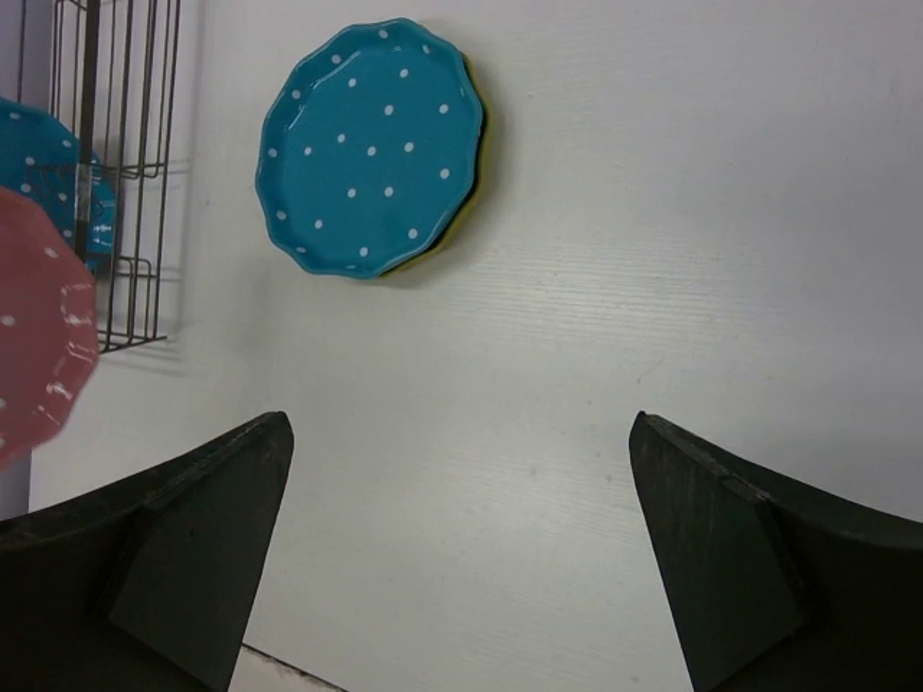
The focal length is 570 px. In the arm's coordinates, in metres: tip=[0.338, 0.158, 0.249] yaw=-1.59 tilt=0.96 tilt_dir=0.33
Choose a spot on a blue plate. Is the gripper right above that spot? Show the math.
Blue plate: pixel (372, 123)
Spot straight below the gripper: (629, 381)
Gap right in the picture ≈ -0.180 m
Gap up in the picture ≈ 0.195 m
Picture right, in the arm's axes = (cos(yaw), sin(yaw)) = (cos(-1.59), sin(-1.59)) = (-0.019, -1.000)
Picture up, in the arm's axes = (-sin(yaw), cos(yaw)) = (1.000, -0.019)
Move = gap right × picture right + gap up × picture up = -0.180 × (-0.019, -1.000) + 0.195 × (1.000, -0.019) = (0.198, 0.176) m
Goal = tip + move = (0.338, 0.158) + (0.198, 0.176) = (0.536, 0.334) m
Distance to move = √(0.198² + 0.176²) = 0.265 m
Lined up (within 0.02 m)? 0.265 ≥ 0.02, so no
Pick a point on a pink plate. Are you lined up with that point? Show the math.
Pink plate: pixel (49, 352)
Spot straight below the gripper: (629, 381)
Gap right in the picture ≈ -0.322 m
Gap up in the picture ≈ 0.022 m
Picture right, in the arm's axes = (cos(yaw), sin(yaw)) = (cos(-1.59), sin(-1.59)) = (-0.019, -1.000)
Picture up, in the arm's axes = (-sin(yaw), cos(yaw)) = (1.000, -0.019)
Move = gap right × picture right + gap up × picture up = -0.322 × (-0.019, -1.000) + 0.022 × (1.000, -0.019) = (0.028, 0.322) m
Goal = tip + move = (0.338, 0.158) + (0.028, 0.322) = (0.366, 0.480) m
Distance to move = √(0.028² + 0.322²) = 0.323 m
Lined up (within 0.02 m)? 0.323 ≥ 0.02, so no
